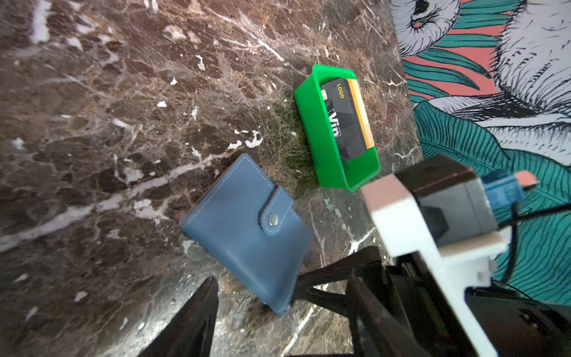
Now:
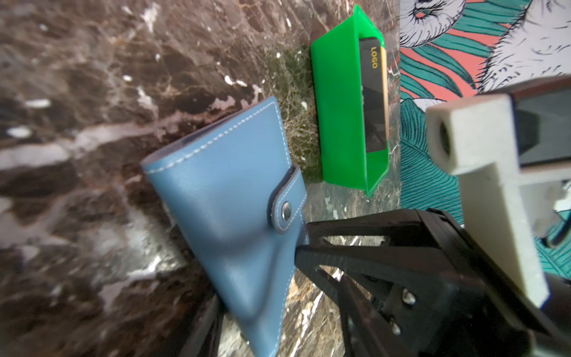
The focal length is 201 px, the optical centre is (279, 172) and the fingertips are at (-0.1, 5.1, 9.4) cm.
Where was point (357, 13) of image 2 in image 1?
[316, 70]
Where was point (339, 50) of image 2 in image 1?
[310, 94]
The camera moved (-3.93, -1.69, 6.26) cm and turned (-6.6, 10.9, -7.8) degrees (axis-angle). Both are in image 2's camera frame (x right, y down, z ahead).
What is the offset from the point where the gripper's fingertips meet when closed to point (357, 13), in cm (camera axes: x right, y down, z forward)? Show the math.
Match in image 1: (316, 70)
Lens distortion: small
Corrected for the turn = (316, 70) rotated by (6.6, -10.9, 7.8) degrees = (294, 46)
Parallax in x = 294 − 357 = -63 px
Pixels from centre = 294 − 279 = 15 px
Depth = (focal length × move right − pixels from centre × move ahead) / parallax = (201 × (-3.93) − 15 × 6.26) / (-63) = (-789.93 − 93.9) / (-63) = -883.83 / (-63) = 14.0 cm
Right of the camera ≈ 5.4 cm
Down from the camera ≈ -10.4 cm
Offset = (right, down, depth) − fingertips = (5.4, -10.4, 14.0) − (-0.1, 5.1, 9.4) = (5.5, -15.5, 4.6) cm
Between the fingers? no
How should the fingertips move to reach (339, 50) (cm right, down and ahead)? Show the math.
Match in image 1: (310, 94)
Lens distortion: small
Corrected for the turn = (310, 94) rotated by (6.6, -10.9, 7.8) degrees = (284, 70)
Parallax in x = 284 − 339 = -55 px
Pixels from centre = 284 − 279 = 5 px
Depth = (focal length × move right − pixels from centre × move ahead) / parallax = (201 × (-3.93) − 5 × 6.26) / (-55) = (-789.93 − 31.3) / (-55) = -821.23 / (-55) = 14.9 cm
Right of the camera ≈ 4.5 cm
Down from the camera ≈ -8.5 cm
Offset = (right, down, depth) − fingertips = (4.5, -8.5, 14.9) − (-0.1, 5.1, 9.4) = (4.6, -13.6, 5.5) cm
Between the fingers? no
